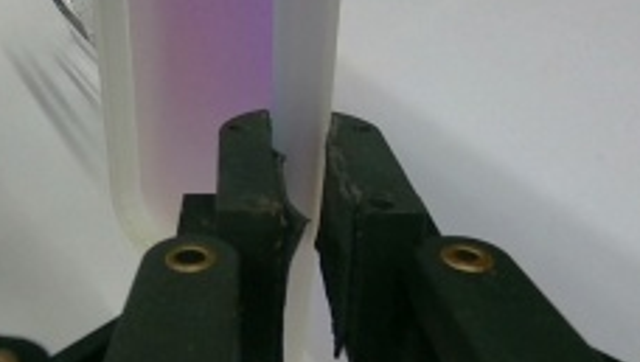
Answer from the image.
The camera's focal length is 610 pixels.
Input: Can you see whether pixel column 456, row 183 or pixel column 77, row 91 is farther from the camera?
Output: pixel column 77, row 91
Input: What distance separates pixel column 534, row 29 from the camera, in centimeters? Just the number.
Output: 29
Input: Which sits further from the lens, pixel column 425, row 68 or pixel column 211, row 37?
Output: pixel column 425, row 68
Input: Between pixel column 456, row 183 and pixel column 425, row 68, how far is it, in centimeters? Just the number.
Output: 7
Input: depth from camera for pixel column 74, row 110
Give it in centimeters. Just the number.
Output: 29
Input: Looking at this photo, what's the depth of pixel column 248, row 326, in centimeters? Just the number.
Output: 8
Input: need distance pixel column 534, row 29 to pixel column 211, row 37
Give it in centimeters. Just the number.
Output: 18
